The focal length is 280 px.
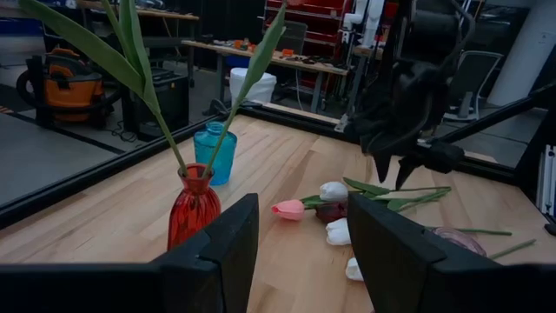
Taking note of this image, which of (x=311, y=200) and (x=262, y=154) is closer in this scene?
(x=311, y=200)

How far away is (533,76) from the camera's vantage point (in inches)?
144.16

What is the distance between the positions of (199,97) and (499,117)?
3275 mm

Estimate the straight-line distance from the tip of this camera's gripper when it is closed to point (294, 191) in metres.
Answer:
0.39

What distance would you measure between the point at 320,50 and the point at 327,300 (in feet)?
11.64

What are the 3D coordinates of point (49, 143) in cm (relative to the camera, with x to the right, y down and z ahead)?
(-177.3, -12.3, 214.6)

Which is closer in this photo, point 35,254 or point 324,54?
point 35,254

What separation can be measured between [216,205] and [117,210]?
0.554ft

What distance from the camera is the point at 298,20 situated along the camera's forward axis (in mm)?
3577

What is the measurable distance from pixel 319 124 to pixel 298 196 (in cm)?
36.1

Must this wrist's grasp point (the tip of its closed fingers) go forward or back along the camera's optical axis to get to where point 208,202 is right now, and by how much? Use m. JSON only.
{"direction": "forward", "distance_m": 0.195}

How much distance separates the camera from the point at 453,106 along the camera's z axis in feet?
9.40

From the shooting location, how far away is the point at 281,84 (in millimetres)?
3699

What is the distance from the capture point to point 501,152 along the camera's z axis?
287.5cm

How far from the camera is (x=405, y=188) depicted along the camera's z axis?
55.9 centimetres

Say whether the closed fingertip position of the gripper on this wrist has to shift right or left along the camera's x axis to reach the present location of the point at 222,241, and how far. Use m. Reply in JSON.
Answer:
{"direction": "left", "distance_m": 0.024}

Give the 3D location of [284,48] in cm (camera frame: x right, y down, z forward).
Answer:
(5.8, -136.1, 345.4)

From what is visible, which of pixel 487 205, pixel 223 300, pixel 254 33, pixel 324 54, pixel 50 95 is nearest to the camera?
pixel 223 300

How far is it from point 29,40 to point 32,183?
3.23 m

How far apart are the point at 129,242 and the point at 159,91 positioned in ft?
7.05

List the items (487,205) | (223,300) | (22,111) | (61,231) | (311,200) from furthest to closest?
(22,111)
(487,205)
(311,200)
(61,231)
(223,300)

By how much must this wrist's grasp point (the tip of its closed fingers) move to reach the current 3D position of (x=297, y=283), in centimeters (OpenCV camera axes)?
(1.0, 12.3, 21.0)

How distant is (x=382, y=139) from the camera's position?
0.40 metres

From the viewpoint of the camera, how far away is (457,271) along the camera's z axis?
0.170 ft

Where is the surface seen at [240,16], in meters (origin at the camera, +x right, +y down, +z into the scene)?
(-0.532, -1.905, 3.758)

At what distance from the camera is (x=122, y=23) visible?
0.660 ft
